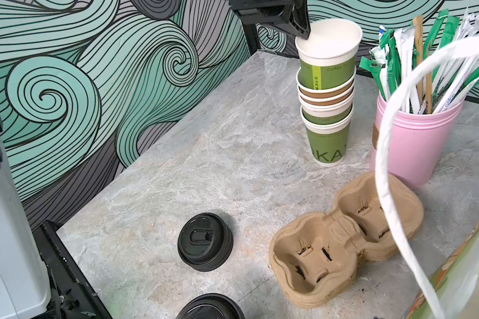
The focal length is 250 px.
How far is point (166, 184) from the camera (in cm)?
56.5
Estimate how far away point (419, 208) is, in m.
0.33
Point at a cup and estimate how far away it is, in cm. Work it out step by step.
Location: (328, 50)
Opposite edges: (326, 19), (334, 87)
Apparent size = √((334 − 326)² + (87 − 19)²) = 68 px
Physical size ≈ 9.0 cm
Distance = focal length × physical size ÷ apparent size = 250 × 9.0 ÷ 68 = 33.1 cm
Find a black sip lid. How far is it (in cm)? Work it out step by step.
Location: (206, 235)
Opposite edges: (183, 226), (227, 257)
Apparent size = √((227 − 183)² + (257 − 226)²) = 54 px
Physical size ≈ 9.0 cm
Distance = focal length × physical size ÷ apparent size = 250 × 9.0 ÷ 54 = 41.7 cm
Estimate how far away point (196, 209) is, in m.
0.51
